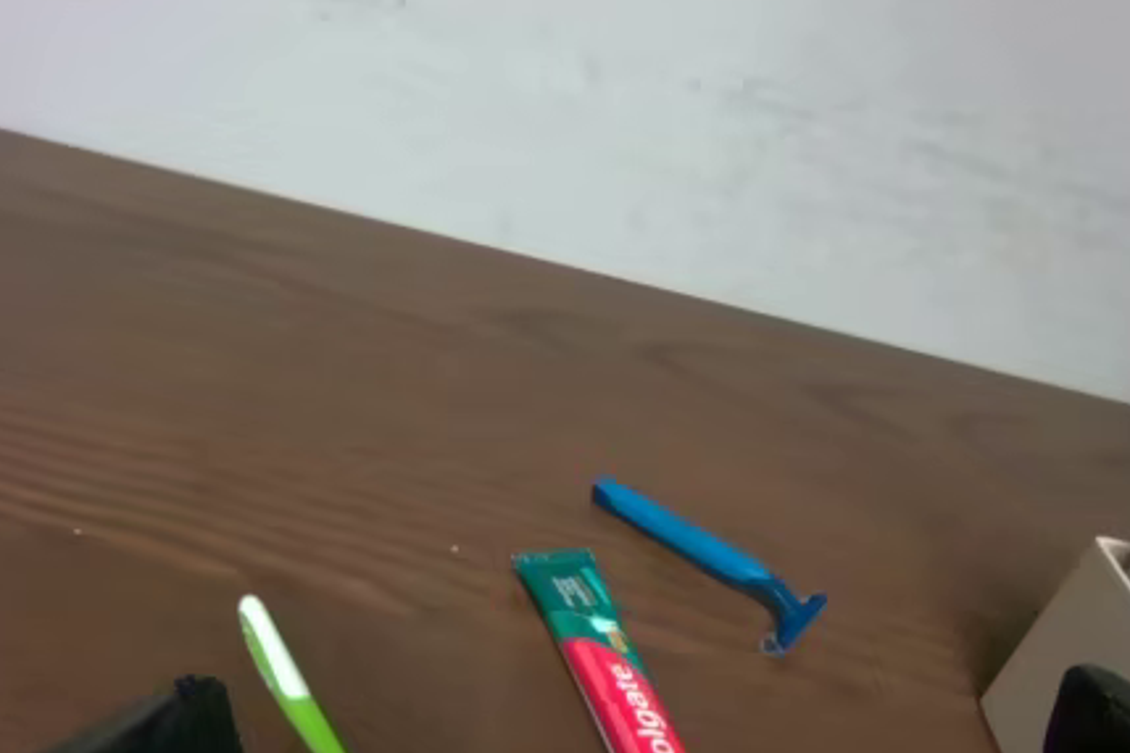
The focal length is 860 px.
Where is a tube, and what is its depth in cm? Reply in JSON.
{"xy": [559, 572], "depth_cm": 33.4}
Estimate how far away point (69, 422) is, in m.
0.354
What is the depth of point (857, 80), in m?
0.537
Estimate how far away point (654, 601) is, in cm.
35.3
